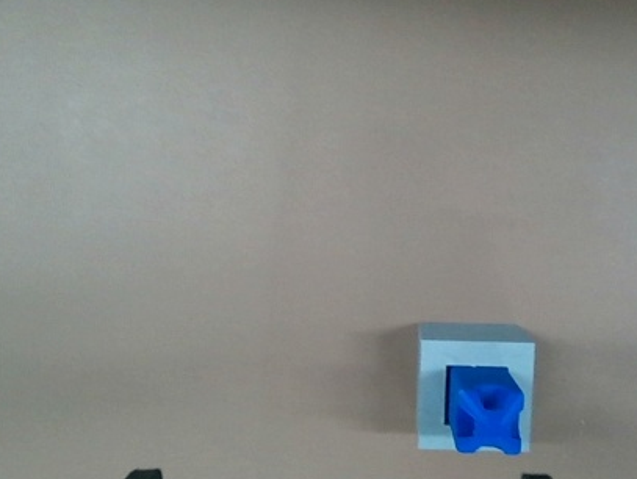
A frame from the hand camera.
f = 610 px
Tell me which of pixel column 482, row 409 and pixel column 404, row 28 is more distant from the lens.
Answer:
pixel column 404, row 28
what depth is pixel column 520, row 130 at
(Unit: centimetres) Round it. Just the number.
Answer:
53
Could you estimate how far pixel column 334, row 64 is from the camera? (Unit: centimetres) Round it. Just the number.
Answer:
55
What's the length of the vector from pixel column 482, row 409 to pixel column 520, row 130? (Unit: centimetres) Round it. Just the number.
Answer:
26
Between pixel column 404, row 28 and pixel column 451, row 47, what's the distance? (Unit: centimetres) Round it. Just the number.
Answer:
4
